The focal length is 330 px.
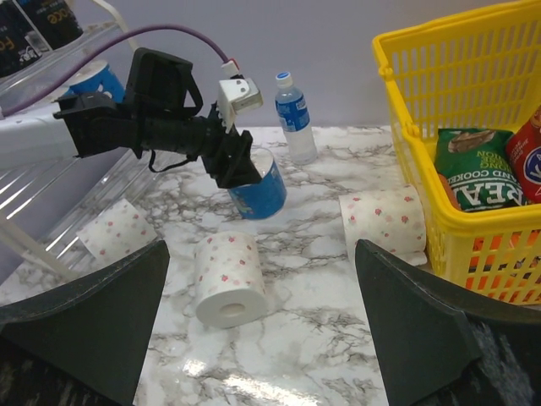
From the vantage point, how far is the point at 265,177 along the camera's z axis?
2.037 ft

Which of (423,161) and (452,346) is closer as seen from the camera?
(452,346)

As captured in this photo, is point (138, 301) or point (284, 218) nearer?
point (138, 301)

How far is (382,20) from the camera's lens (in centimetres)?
64.4

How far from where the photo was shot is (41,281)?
0.74 meters

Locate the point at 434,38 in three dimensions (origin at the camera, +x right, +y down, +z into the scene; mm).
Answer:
(283, -290, 573)

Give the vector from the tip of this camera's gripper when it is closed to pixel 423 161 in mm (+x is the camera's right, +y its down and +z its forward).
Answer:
(161, -64, 192)

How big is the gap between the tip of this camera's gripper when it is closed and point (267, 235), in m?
0.51

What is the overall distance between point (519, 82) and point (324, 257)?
491 millimetres

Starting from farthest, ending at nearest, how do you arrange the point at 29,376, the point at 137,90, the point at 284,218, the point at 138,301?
the point at 284,218 → the point at 137,90 → the point at 138,301 → the point at 29,376

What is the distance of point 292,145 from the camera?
74.9 centimetres

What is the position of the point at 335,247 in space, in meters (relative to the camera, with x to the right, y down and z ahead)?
(0.111, 0.076, 0.593)

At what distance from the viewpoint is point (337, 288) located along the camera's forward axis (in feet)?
1.76

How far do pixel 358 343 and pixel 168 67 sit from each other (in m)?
0.45

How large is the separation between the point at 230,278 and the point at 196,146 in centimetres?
19.6

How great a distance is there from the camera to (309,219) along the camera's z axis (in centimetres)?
65.6

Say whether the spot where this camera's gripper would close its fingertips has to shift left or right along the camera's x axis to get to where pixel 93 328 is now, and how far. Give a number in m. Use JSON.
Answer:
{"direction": "left", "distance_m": 0.042}

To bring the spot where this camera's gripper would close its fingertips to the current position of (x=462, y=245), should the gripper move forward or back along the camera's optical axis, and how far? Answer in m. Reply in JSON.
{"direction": "forward", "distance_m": 0.176}

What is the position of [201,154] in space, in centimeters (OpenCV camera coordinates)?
(-10.5, -7.5, 49.2)

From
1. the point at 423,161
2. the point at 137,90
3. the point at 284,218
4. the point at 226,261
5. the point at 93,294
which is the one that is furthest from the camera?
the point at 284,218

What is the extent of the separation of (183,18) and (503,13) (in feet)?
2.16

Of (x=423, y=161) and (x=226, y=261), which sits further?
(x=226, y=261)

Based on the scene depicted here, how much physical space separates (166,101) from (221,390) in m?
0.41

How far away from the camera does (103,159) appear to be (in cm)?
100.1

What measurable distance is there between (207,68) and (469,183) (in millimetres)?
678

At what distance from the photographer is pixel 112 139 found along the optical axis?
41.3 centimetres

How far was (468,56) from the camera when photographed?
590 millimetres
